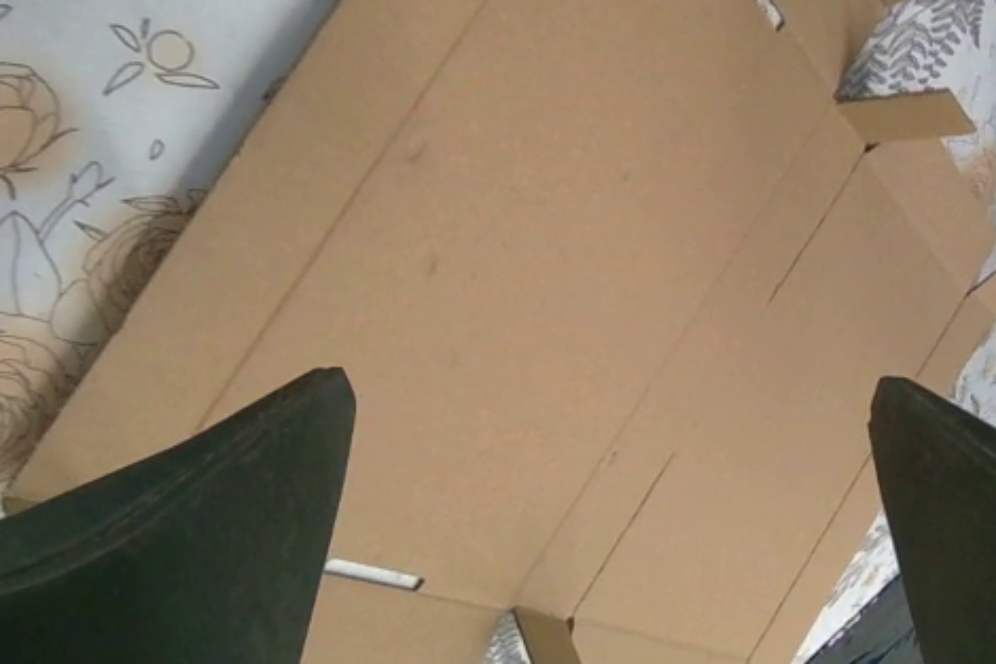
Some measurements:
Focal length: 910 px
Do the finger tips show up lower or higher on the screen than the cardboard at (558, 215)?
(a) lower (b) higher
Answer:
(a)
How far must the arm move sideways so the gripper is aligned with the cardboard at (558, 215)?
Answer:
Left: 0.6 in
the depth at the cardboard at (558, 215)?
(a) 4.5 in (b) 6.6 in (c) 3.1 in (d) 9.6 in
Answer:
(d)
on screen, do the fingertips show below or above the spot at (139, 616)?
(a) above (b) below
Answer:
(a)
